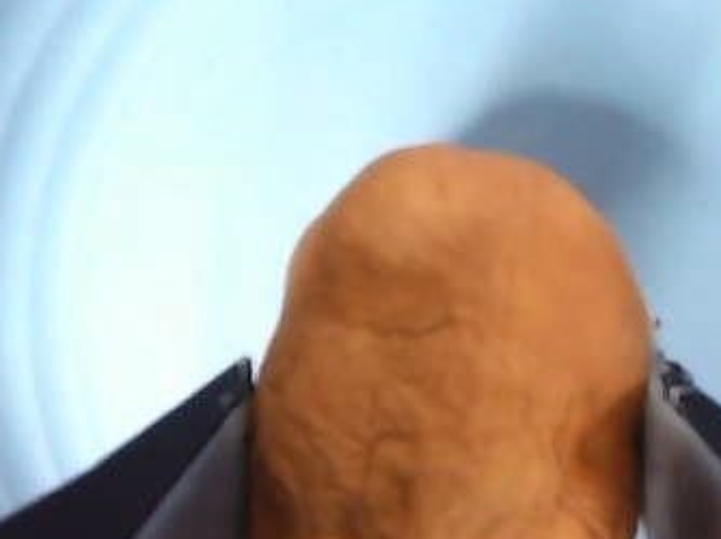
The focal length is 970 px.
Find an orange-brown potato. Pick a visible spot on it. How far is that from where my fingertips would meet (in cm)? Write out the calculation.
Where the fingertips would meet: pixel (447, 384), depth ~ 13.4 cm
Orange-brown potato: pixel (447, 395), depth ~ 10.6 cm
Forward = object depth - fingertip depth = 10.6 - 13.4 = -2.8 cm
Right of the fingertips ~ 0.0 cm
Down from the fingertips ~ -0.4 cm
Straight-line distance = sqrt(forward**2 + right**2 + down**2) = sqrt((-2.8)**2 + 0.0**2 + (-0.4)**2) = 2.8 cm
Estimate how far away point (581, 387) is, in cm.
11.1
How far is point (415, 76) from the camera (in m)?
0.160
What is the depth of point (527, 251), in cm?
11.4
